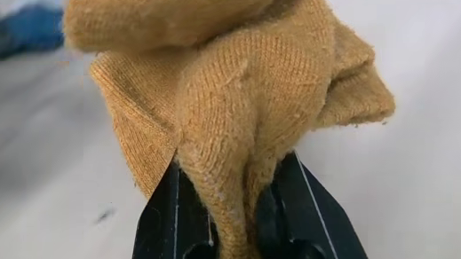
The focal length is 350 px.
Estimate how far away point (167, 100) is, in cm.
9.5
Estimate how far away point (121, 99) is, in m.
0.10
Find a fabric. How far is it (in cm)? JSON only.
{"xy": [227, 58], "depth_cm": 7.0}
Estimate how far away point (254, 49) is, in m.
0.07
